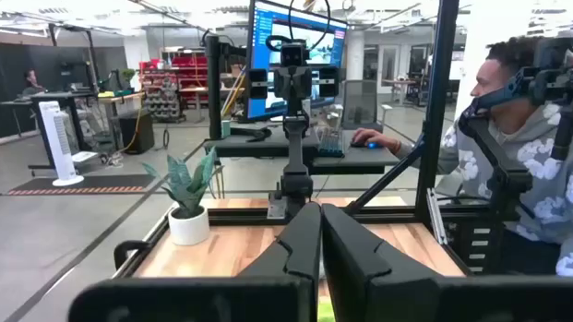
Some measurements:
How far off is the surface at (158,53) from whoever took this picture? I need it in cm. 423.0
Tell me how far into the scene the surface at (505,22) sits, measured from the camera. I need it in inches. 93.2
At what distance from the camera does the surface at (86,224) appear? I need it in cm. 215.3
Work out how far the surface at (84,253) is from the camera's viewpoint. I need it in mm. 1872
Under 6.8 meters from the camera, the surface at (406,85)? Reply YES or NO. YES.
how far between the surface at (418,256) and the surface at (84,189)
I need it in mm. 2872
